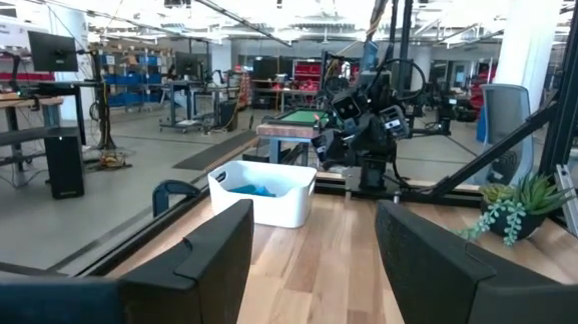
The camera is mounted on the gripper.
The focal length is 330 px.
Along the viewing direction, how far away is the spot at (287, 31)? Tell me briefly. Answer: The estimated depth of the spot at (287, 31) from the camera is 504 cm.
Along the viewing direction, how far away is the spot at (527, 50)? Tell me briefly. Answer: The estimated depth of the spot at (527, 50) from the camera is 336 cm.
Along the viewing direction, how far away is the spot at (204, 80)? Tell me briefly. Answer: The estimated depth of the spot at (204, 80) from the camera is 533 cm.
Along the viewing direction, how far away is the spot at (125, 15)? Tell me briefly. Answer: The estimated depth of the spot at (125, 15) from the camera is 509 cm.
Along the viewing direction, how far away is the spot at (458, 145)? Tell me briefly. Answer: The estimated depth of the spot at (458, 145) from the camera is 471 cm.
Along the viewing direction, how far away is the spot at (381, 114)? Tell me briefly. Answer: The estimated depth of the spot at (381, 114) from the camera is 58 cm.
